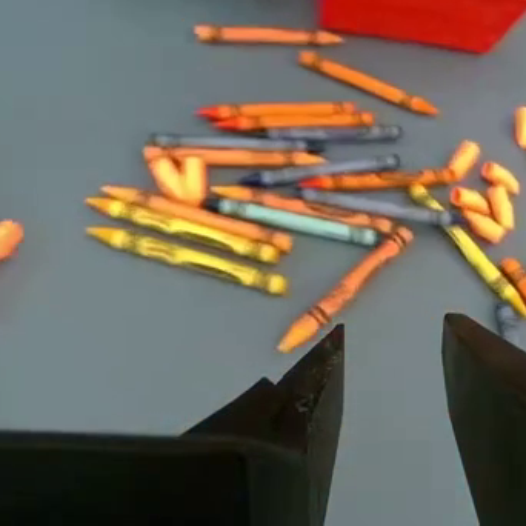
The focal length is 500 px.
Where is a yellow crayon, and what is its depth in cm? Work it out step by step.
Pixel: (176, 256)
Edge pixels: (86, 229), (286, 287)
Apparent size = √((286 − 86)² + (287 − 229)²) = 208 px
Actual size ≈ 9.3 cm
Distance = focal length × actual size / apparent size = 500 × 9.3 / 208 = 22.4 cm
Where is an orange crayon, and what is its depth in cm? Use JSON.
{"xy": [306, 326], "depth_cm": 22.3}
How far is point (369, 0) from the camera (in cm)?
31.3
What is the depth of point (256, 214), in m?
0.244
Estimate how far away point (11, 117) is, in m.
0.244
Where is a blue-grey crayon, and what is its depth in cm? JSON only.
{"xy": [282, 177], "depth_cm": 26.2}
